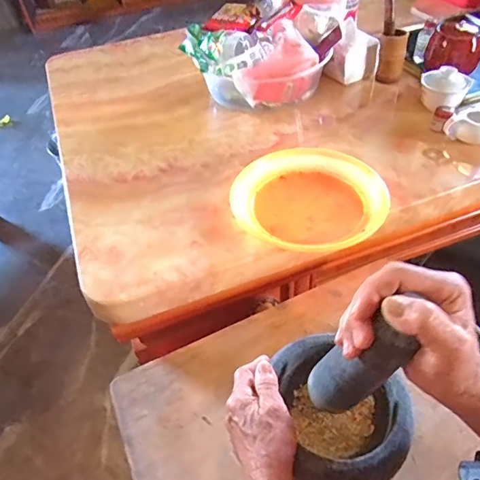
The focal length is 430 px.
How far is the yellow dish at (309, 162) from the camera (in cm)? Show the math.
Edges: (229, 199), (391, 199)
Physical size ≈ 24.7 cm
Apparent size = 391 - 229 = 162 px
Distance from the camera = focal length * physical size / apparent size = 430 * 24.7 / 162 = 65.6 cm
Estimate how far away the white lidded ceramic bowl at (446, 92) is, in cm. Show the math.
Edges: (420, 81), (473, 81)
Physical size ≈ 9.7 cm
Apparent size = 473 - 420 = 53 px
Distance from the camera = focal length * physical size / apparent size = 430 * 9.7 / 53 = 78.7 cm
